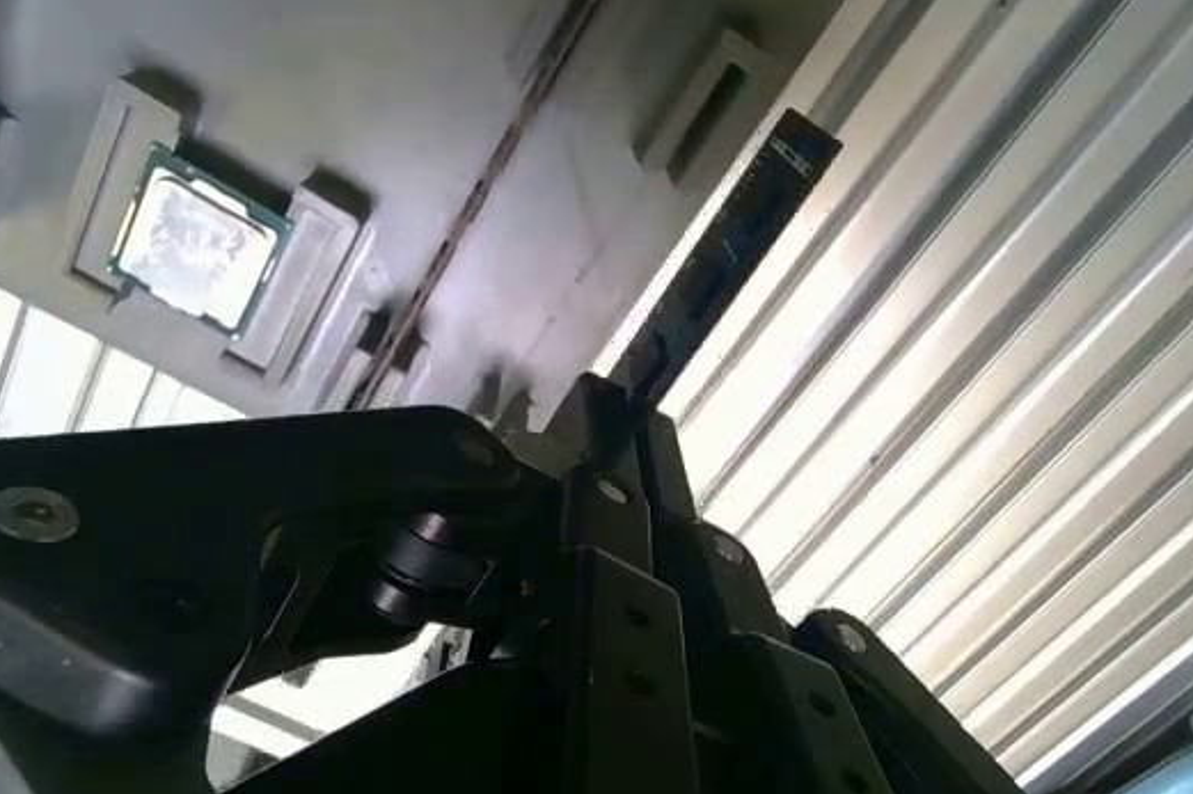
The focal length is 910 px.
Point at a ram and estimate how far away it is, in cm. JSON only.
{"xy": [724, 264], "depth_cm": 13.7}
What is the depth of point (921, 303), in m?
0.252
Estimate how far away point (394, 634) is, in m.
0.109
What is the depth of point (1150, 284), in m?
0.249
